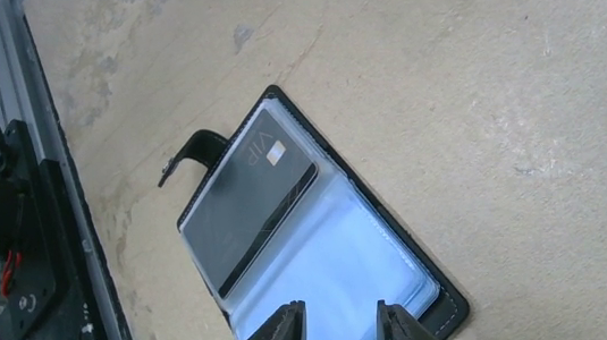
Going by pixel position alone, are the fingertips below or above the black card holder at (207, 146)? Below
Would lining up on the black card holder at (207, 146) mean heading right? No
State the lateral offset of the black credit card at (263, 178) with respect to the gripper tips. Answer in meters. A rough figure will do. Left 0.04 m
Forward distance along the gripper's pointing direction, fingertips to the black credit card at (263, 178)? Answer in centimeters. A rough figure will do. 10 cm
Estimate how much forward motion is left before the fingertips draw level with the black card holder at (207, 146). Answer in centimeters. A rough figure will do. 14 cm
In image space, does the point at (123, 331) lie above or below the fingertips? Below
